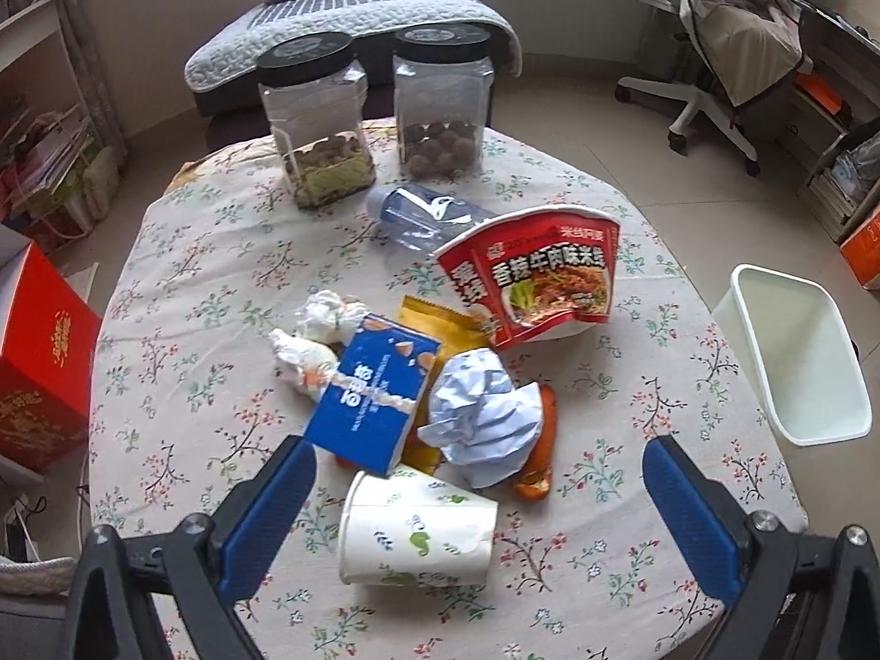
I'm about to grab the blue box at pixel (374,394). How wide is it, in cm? 5.6
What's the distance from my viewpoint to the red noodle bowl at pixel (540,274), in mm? 262
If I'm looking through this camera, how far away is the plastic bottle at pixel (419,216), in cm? 31.9
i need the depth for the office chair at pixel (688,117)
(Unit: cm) 98.7
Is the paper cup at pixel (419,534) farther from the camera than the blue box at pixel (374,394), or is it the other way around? blue box
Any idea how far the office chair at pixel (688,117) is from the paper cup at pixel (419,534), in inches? 52.4
